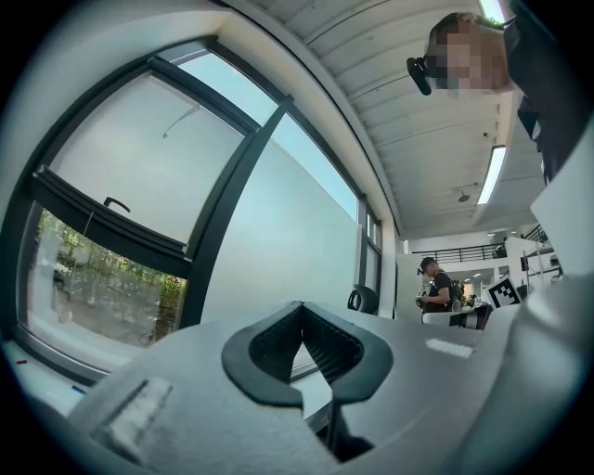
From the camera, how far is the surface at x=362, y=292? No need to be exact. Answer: 61 centimetres
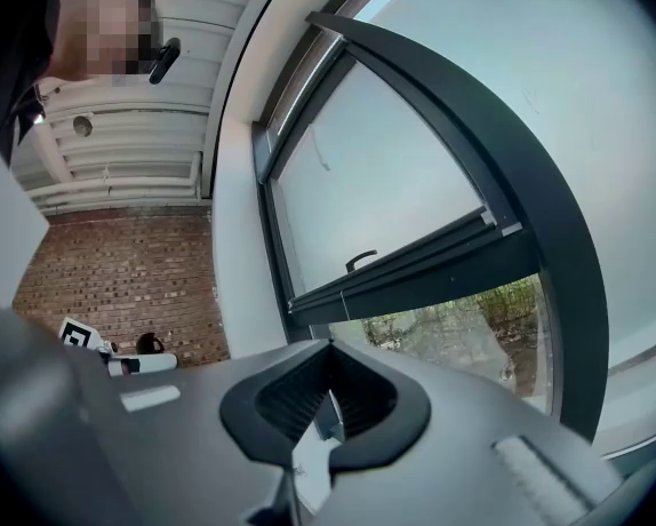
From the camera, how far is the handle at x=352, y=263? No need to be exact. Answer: 52 centimetres
